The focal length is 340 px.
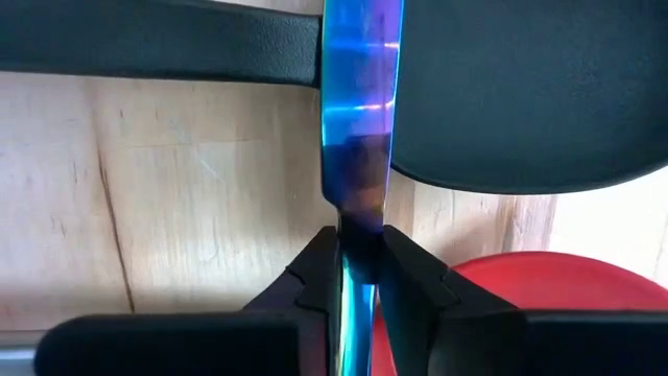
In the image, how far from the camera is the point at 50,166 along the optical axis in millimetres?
91

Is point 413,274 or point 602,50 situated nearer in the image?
point 413,274

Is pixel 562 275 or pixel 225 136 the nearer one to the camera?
pixel 225 136

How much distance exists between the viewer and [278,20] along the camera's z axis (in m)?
0.074

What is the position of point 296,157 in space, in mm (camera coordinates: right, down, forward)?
(-11, -9, 103)

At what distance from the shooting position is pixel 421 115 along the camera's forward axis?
0.100 meters

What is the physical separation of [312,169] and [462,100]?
5.0cm

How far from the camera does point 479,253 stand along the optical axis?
0.126 m

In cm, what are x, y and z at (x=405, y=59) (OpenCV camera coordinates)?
(2.0, -3.6, 9.5)

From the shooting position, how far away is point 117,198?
3.80 inches

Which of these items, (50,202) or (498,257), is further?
(498,257)

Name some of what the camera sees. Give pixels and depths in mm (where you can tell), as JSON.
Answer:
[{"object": "thin blue iridescent utensil", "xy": [360, 125], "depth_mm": 84}, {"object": "red spoon", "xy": [522, 303]}, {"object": "black spoon", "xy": [522, 94], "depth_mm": 102}]

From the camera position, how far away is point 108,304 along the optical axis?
0.105 meters

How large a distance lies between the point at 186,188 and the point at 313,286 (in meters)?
0.054

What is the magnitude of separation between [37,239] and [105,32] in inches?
2.62

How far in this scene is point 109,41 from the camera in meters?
0.067

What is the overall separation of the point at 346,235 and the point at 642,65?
104 mm

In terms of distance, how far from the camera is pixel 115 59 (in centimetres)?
6.9
